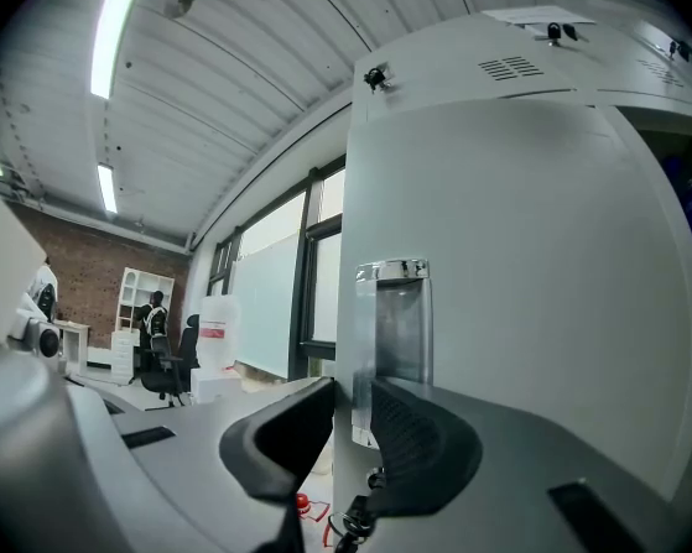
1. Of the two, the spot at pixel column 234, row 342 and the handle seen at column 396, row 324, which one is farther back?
the spot at pixel column 234, row 342
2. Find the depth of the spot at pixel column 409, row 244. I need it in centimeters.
approx. 11.6cm
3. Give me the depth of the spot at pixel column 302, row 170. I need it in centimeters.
approx. 168.8cm
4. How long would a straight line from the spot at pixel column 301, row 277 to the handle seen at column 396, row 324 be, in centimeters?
approx. 126.7cm
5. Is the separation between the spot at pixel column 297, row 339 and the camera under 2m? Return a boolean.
true
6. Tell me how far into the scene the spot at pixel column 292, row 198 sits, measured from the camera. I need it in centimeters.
approx. 193.4cm
